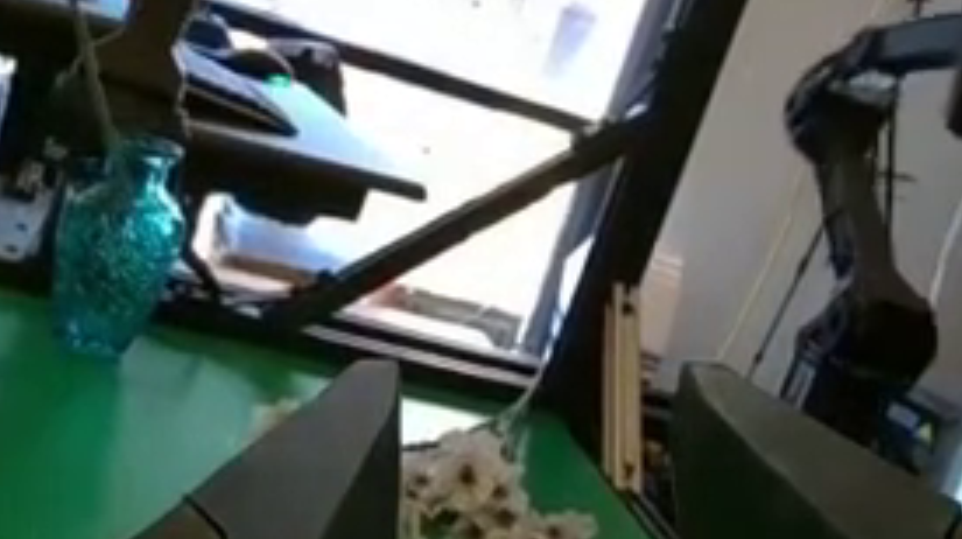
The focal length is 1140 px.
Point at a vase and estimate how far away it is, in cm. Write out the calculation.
Pixel: (124, 229)
Endpoints: (118, 148), (118, 355)
Span in pixels = 355 − 148 = 207 px
Physical span ≈ 13.1 cm
Distance from the camera = focal length × physical span / span in pixels = 1140 × 13.1 / 207 = 72.1 cm
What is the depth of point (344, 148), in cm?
118.6
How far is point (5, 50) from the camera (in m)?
1.109
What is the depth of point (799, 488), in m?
0.082
